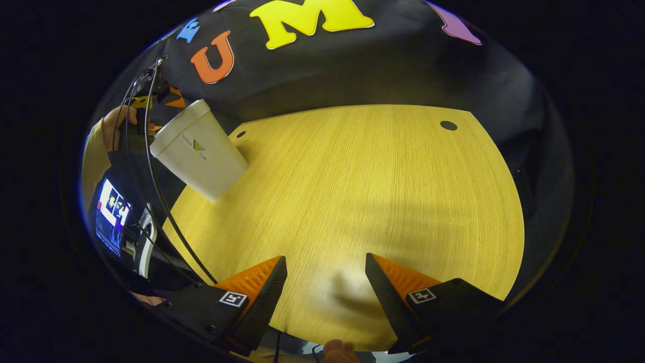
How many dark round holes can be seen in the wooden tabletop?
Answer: Two
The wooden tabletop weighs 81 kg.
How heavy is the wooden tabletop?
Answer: The wooden tabletop weighs 81 kg.
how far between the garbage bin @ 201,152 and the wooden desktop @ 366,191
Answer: ~40.5 cm
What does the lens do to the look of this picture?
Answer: It gives a strongly curved, fisheye view with black corners around the scene.
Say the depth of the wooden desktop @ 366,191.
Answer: ~29.7 cm
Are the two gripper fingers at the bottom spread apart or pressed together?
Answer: Spread apart
